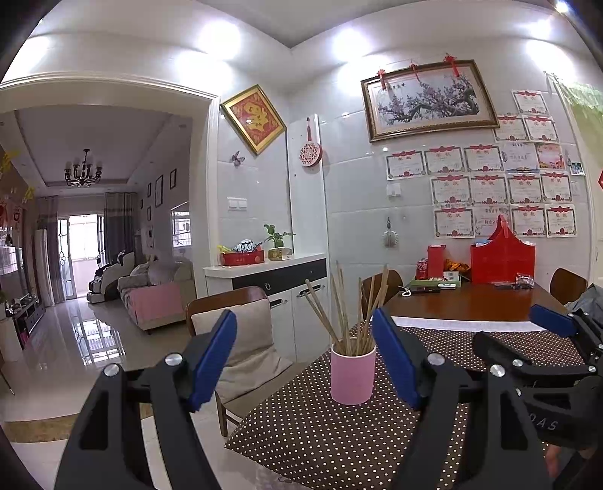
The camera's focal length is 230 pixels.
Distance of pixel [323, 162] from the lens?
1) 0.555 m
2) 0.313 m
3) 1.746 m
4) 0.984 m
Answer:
3) 1.746 m
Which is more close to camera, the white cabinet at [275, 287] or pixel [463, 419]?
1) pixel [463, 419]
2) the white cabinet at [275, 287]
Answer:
1) pixel [463, 419]
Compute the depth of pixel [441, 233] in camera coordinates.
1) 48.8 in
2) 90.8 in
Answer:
1) 48.8 in
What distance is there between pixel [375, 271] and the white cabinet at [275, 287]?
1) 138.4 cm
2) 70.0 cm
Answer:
2) 70.0 cm
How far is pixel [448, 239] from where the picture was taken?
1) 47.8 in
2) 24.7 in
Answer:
1) 47.8 in
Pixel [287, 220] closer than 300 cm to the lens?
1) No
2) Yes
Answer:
2) Yes
